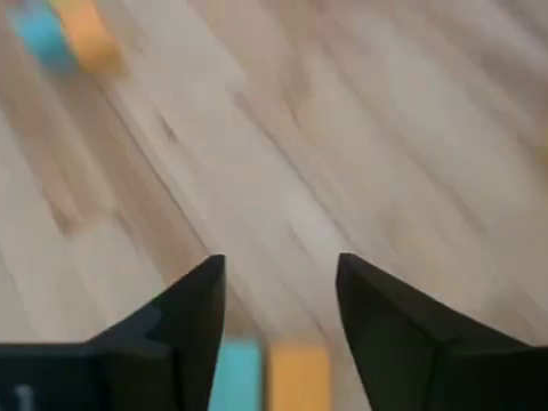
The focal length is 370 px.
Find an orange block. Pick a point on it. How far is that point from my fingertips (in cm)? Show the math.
Where the fingertips would meet: pixel (284, 272), depth ~ 10.9 cm
Orange block: pixel (300, 389), depth ~ 20.3 cm
Ahead = object depth - fingertip depth = 20.3 - 10.9 = 9.4 cm
Right of the fingertips ~ 1.8 cm
Down from the fingertips ~ 8.1 cm
Total distance = sqrt(ahead**2 + right**2 + down**2) = sqrt(9.4**2 + 1.8**2 + 8.1**2) = 12.5 cm
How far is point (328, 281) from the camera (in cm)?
22.3
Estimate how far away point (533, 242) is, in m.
0.216
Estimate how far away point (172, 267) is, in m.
0.235
